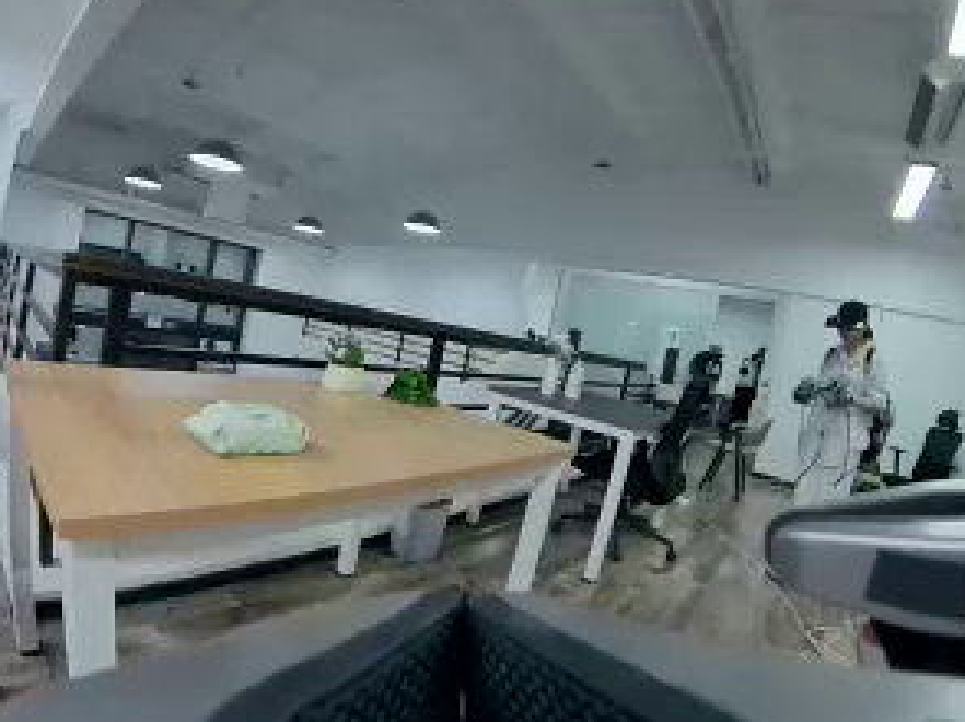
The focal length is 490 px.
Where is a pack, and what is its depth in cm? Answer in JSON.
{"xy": [247, 434], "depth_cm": 72.4}
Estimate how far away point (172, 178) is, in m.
6.075
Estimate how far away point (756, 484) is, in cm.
502.4
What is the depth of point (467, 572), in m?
2.070
